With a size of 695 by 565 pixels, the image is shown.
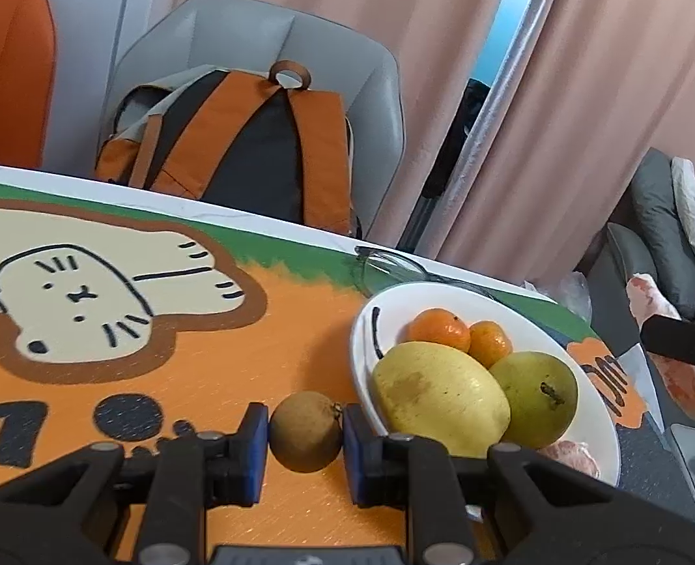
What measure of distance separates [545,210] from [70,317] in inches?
71.61

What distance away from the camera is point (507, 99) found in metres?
1.461

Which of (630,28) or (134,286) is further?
(630,28)

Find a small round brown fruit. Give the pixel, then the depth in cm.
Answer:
(305,431), 13.6 cm

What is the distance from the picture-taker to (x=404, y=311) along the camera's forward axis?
1.091 feet

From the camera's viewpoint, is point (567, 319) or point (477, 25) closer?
point (567, 319)

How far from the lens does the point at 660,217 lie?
173.7 cm

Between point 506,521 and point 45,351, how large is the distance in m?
0.251

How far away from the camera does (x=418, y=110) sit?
148.0 centimetres

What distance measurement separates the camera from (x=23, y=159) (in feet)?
2.417

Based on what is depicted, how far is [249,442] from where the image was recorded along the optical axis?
10.8 centimetres

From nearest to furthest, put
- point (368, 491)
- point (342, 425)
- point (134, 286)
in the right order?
point (368, 491) < point (342, 425) < point (134, 286)

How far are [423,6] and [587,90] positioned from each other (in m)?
0.669

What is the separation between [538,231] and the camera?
1.839m

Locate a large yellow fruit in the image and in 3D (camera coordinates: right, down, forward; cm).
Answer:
[439,397], at (4.7, 5.7, 23.8)

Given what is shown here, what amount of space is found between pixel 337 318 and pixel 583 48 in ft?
5.093

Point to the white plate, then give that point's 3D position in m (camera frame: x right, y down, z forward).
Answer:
[602,426], at (0.185, 0.101, 0.303)

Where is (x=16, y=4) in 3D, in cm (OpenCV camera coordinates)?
(-58.7, -52.1, 61.9)

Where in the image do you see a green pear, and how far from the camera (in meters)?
(537, 397), 0.251 meters

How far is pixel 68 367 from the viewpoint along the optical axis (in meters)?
0.231

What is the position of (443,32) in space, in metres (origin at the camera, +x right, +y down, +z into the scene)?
(0.307, -0.767, 1.335)
